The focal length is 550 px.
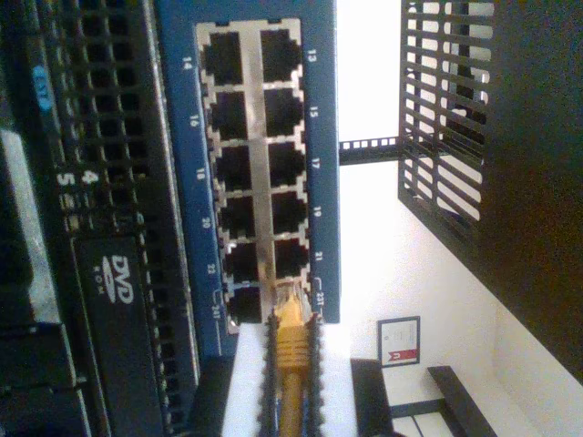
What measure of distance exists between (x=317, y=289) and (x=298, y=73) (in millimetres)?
64

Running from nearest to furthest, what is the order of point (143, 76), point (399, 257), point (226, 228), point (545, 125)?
point (143, 76) → point (226, 228) → point (545, 125) → point (399, 257)

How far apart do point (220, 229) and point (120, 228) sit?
0.028 m

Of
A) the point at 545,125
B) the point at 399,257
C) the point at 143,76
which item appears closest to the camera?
the point at 143,76

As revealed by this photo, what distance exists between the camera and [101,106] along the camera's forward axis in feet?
0.421

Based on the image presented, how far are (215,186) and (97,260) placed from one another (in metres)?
0.036

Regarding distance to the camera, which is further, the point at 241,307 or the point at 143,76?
the point at 241,307

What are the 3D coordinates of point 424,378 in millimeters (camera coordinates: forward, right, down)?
(4847, 1091, 1407)

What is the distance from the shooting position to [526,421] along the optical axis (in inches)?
174.98

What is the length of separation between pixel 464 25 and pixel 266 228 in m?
0.337

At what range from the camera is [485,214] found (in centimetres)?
41.8

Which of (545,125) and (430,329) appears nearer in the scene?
(545,125)

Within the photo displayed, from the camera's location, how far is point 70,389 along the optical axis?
0.152 meters

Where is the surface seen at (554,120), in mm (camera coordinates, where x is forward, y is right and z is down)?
(319, 146, -55)

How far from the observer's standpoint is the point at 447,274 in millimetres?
4499

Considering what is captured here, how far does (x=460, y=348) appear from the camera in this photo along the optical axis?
4.812 m

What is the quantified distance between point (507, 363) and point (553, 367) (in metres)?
0.683

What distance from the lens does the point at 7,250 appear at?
132 mm

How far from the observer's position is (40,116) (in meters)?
0.124

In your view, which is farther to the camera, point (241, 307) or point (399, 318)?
point (399, 318)

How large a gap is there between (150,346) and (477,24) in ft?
1.147

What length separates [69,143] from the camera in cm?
12.9

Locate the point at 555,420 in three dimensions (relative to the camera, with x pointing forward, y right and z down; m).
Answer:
(4.025, 1.851, 1.469)
